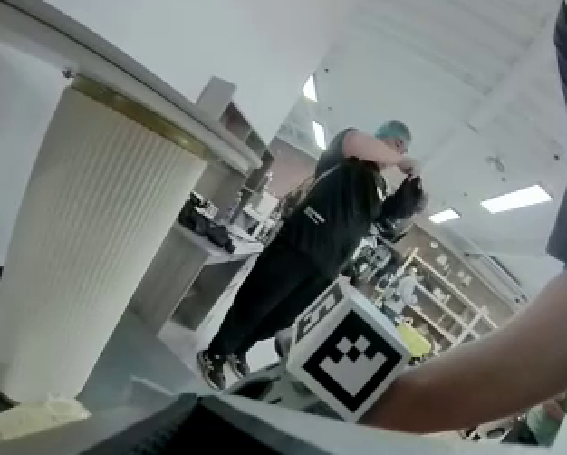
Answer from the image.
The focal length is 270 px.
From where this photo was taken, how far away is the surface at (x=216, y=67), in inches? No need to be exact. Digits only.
43
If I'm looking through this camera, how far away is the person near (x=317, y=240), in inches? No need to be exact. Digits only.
55
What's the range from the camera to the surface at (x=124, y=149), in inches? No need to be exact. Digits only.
13
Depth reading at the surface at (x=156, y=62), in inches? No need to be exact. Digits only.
31
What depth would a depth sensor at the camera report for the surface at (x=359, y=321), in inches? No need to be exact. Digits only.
7
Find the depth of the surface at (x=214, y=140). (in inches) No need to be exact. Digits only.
15
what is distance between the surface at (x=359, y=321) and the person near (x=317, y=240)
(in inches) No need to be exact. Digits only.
48
